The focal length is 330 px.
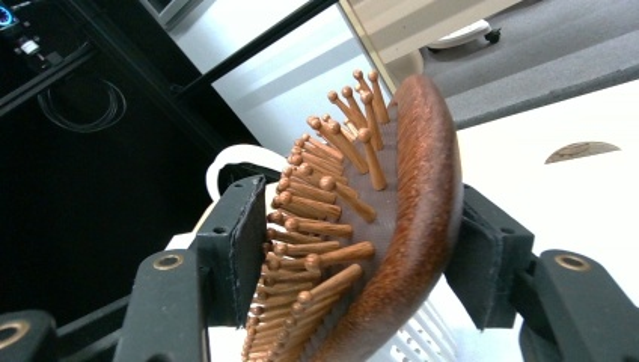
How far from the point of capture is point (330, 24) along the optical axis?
1.228 m

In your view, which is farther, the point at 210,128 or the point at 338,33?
the point at 210,128

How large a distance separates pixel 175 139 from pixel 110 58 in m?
0.379

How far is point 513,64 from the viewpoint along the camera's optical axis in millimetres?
1355

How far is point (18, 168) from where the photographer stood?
1.043 m

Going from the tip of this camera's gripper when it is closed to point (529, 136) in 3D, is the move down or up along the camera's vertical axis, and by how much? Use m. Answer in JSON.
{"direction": "up", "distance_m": 0.047}

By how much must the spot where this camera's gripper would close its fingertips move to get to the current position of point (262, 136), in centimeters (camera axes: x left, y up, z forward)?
(30.1, 23.9, 161.4)

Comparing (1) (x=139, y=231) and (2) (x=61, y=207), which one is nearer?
(2) (x=61, y=207)

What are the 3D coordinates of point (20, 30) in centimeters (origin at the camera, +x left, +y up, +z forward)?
(96.8, 48.6, 106.0)

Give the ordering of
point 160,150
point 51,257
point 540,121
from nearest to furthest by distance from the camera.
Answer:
point 540,121, point 51,257, point 160,150

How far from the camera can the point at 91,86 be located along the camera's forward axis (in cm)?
123.2

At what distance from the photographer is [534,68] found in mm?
1260

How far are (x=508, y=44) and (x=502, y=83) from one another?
296 millimetres

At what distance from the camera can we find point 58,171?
1.122 meters

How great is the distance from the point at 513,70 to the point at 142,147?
5.069 ft

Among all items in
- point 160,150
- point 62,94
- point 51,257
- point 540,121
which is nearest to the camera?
point 540,121

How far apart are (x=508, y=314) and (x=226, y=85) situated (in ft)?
5.341

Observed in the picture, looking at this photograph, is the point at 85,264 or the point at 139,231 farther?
the point at 139,231

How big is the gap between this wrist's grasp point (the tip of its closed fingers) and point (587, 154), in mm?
243

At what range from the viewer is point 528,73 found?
1261 mm

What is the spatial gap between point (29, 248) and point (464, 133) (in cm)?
130.2

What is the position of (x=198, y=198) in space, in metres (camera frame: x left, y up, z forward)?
(0.544, -0.079, 1.478)

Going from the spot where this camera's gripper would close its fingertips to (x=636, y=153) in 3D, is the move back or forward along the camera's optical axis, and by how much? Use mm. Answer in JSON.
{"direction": "forward", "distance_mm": 95}

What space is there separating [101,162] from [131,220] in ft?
0.816

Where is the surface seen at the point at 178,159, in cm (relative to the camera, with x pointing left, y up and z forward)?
(60.9, 9.4, 142.1)

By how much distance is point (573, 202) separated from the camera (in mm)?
208

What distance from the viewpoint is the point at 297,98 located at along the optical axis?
4.920ft
